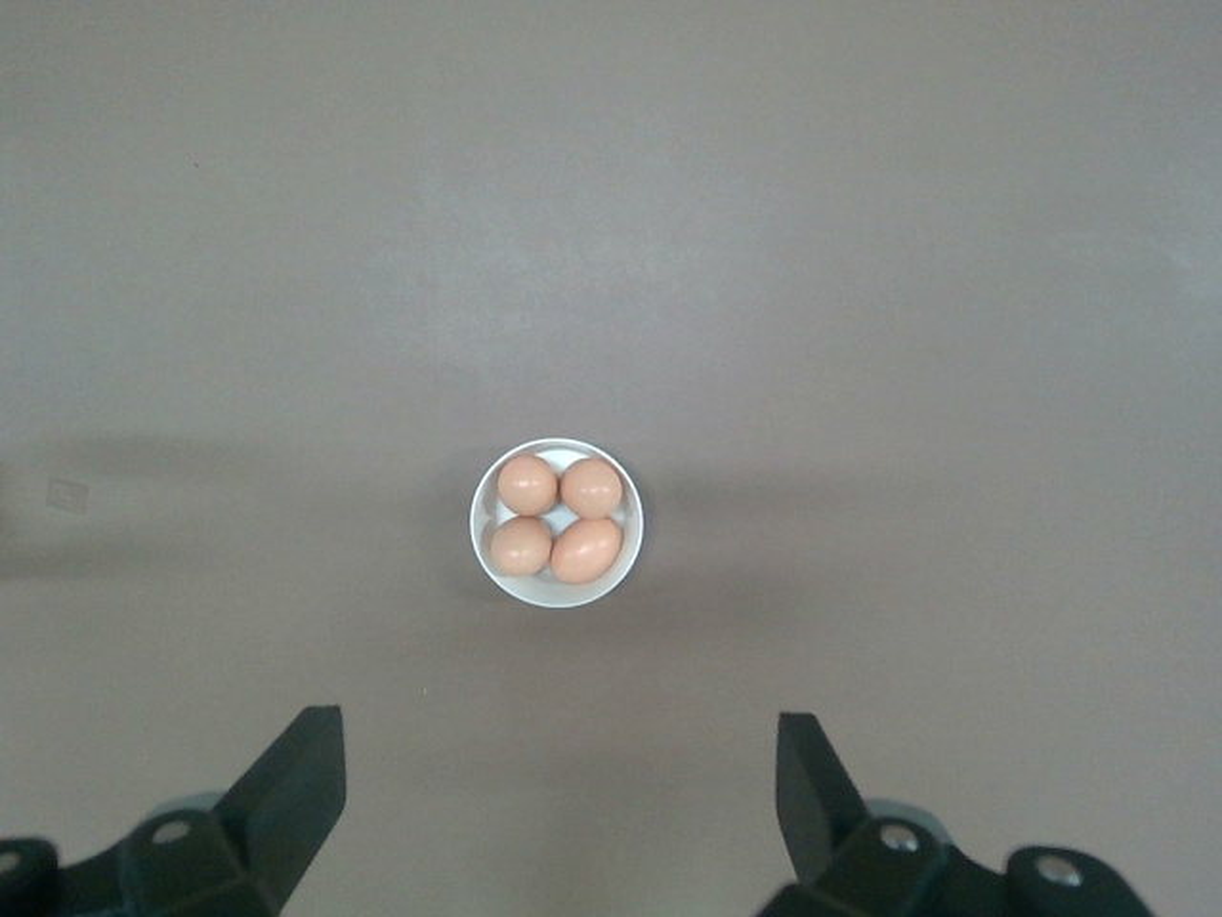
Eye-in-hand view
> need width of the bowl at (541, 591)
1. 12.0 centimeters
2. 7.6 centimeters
1. 12.0 centimeters
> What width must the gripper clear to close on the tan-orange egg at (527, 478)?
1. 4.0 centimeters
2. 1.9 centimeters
1. 4.0 centimeters
